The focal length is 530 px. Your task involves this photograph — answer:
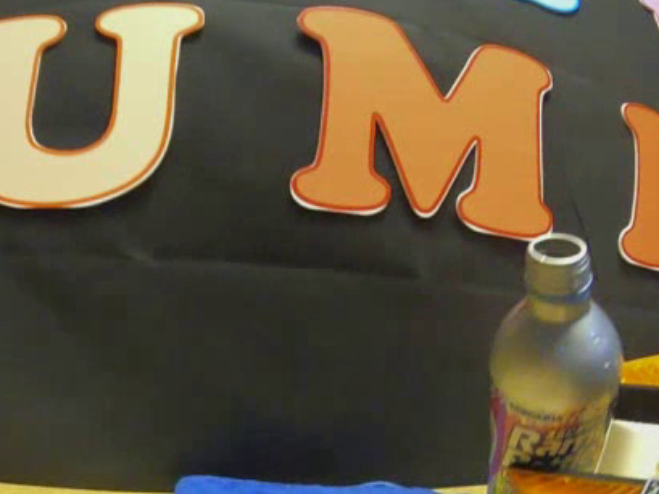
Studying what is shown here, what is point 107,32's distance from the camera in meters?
0.577

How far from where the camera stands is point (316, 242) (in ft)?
1.997

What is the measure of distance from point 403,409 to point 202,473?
27.5 centimetres

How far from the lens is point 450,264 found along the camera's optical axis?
64.0 cm

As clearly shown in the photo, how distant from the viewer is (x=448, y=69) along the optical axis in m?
0.669

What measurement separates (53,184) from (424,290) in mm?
467

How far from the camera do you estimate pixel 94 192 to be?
556mm

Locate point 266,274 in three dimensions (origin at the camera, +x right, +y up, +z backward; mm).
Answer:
(-73, -36, -597)

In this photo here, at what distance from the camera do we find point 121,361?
1.788 feet

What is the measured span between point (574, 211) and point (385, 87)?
0.321 m

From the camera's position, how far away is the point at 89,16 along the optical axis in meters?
0.580

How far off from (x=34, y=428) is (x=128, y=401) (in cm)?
12.7

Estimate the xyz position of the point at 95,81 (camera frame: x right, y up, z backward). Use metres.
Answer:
(-0.266, 0.252, -0.573)

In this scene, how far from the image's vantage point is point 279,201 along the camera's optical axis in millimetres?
602

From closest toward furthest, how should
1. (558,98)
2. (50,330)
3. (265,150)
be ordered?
(50,330) < (265,150) < (558,98)

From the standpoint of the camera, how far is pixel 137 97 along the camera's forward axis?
1.894ft

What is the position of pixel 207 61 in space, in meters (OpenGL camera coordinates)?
(-0.132, 0.269, -0.600)

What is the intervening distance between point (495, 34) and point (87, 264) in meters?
0.700

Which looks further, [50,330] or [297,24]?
[297,24]

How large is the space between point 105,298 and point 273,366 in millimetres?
218

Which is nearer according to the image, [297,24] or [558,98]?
[297,24]

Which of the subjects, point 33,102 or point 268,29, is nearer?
point 33,102

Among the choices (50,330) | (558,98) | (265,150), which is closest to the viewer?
(50,330)
